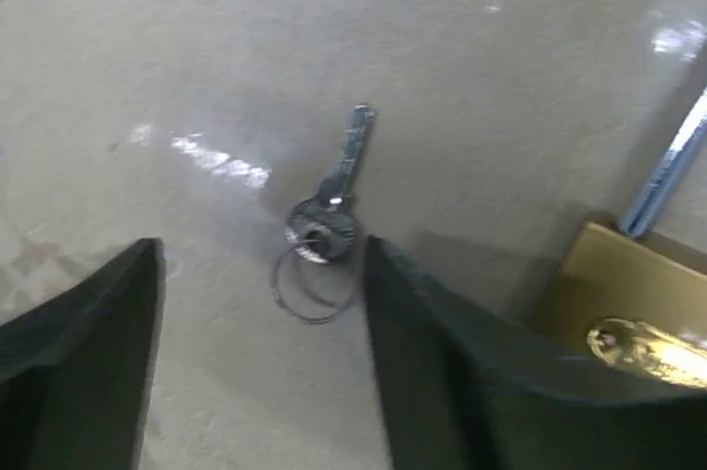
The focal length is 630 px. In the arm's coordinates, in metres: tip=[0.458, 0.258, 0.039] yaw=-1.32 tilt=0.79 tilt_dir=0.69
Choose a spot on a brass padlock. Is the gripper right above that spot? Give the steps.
Brass padlock: at (663, 310)
Spot straight below the gripper: (295, 228)
Gap right in the picture: about 0.084 m
Gap up in the picture: about -0.005 m
Picture right, in the arm's axes = (cos(yaw), sin(yaw)) = (cos(-1.32), sin(-1.32)) = (0.248, -0.969)
Picture up, in the arm's axes = (-sin(yaw), cos(yaw)) = (0.969, 0.248)
Move = gap right * picture right + gap up * picture up = 0.084 * (0.248, -0.969) + (-0.005) * (0.969, 0.248) = (0.016, -0.083) m
Target = tip + move = (0.458, 0.258) + (0.016, -0.083) = (0.474, 0.175) m
Length of the move = sqrt(0.016^2 + (-0.083)^2) = 0.085 m
Lined up (within 0.02 m)? 0.085 >= 0.02, so no
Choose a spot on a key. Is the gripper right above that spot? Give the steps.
Key: at (322, 226)
Spot straight below the gripper: (295, 228)
Gap right in the picture: about 0.008 m
Gap up in the picture: about 0.002 m
Picture right, in the arm's axes = (cos(yaw), sin(yaw)) = (cos(-1.32), sin(-1.32)) = (0.248, -0.969)
Picture up, in the arm's axes = (-sin(yaw), cos(yaw)) = (0.969, 0.248)
Move = gap right * picture right + gap up * picture up = 0.008 * (0.248, -0.969) + 0.002 * (0.969, 0.248) = (0.004, -0.007) m
Target = tip + move = (0.458, 0.258) + (0.004, -0.007) = (0.462, 0.251) m
Length of the move = sqrt(0.004^2 + (-0.007)^2) = 0.008 m
Lined up (within 0.02 m)? 0.008 < 0.02, so yes
